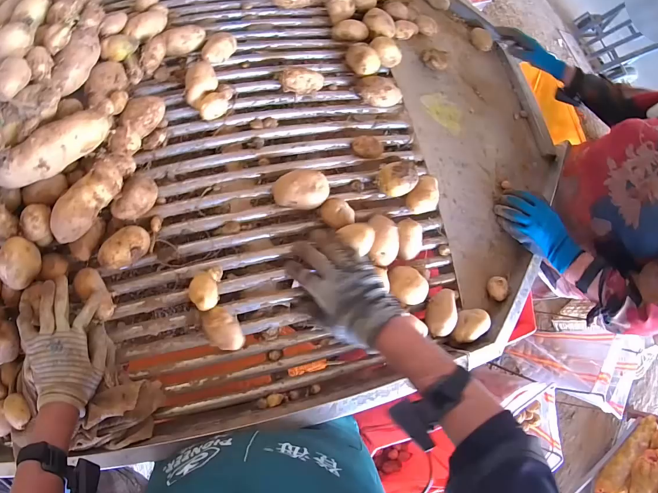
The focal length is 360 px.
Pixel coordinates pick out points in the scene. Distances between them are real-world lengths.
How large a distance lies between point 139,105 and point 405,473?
104.0 cm

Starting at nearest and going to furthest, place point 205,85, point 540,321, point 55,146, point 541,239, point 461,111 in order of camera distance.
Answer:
point 55,146 < point 205,85 < point 541,239 < point 461,111 < point 540,321

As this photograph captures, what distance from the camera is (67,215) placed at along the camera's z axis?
33.0 centimetres

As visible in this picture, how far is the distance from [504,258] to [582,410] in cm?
154.1

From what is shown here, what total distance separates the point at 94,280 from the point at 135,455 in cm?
23.1

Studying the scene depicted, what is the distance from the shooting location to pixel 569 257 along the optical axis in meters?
0.546

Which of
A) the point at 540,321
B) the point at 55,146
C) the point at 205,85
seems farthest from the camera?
the point at 540,321

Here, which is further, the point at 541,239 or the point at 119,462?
the point at 541,239

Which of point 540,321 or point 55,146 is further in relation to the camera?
point 540,321

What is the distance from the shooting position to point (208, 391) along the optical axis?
435 mm

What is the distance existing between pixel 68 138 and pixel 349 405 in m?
0.484

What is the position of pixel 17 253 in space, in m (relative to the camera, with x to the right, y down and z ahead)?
(-0.361, -0.006, 0.303)

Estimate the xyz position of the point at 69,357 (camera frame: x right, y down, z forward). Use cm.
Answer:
(-30.3, 12.3, 32.5)

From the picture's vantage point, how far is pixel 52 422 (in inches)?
10.72

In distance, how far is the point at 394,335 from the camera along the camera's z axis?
0.419 m

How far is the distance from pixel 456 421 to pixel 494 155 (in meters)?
0.540

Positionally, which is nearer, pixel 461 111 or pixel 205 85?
pixel 205 85

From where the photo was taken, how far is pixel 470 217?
0.610m

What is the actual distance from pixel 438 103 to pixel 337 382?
0.538 m

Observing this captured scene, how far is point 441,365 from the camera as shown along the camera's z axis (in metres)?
0.381

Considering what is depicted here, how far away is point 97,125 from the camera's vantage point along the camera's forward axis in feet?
1.162

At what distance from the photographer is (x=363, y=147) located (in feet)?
1.785

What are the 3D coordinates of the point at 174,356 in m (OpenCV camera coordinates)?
(-0.206, 0.144, 0.431)
